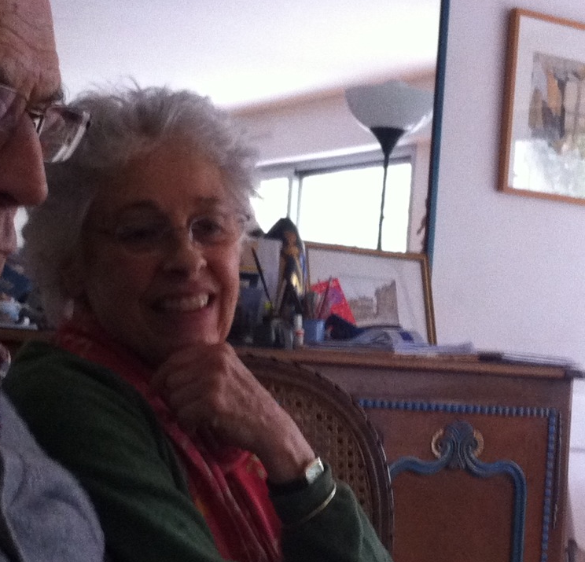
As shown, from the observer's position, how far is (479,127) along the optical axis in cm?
355

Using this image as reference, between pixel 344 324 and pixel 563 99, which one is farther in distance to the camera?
pixel 563 99

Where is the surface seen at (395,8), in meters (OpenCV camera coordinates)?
(0.27, -0.72, 3.38)

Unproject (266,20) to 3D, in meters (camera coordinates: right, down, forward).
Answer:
(-0.07, -0.65, 3.16)

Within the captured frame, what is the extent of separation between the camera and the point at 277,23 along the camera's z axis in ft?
10.4

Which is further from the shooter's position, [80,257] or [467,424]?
[467,424]

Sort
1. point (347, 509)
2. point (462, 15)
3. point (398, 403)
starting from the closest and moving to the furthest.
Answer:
point (347, 509)
point (398, 403)
point (462, 15)

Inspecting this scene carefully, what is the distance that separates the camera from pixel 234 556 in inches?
54.2

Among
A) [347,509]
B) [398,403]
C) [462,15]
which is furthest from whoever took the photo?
[462,15]

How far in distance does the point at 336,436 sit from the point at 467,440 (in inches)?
43.8

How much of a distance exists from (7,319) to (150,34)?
2.84 feet

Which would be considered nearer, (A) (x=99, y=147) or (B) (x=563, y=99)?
(A) (x=99, y=147)

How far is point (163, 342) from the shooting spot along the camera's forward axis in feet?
4.87

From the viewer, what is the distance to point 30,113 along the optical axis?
108 centimetres

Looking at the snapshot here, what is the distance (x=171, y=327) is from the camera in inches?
58.4

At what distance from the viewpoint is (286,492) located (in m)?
1.35

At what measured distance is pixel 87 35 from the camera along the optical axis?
2.81 metres

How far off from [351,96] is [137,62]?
2.02ft

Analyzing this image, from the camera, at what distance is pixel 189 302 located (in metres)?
1.48

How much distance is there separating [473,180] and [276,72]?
28.5 inches

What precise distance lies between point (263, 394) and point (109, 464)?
0.26 m

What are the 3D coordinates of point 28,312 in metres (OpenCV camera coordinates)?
(-0.52, 0.06, 2.41)

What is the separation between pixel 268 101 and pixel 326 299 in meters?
0.51
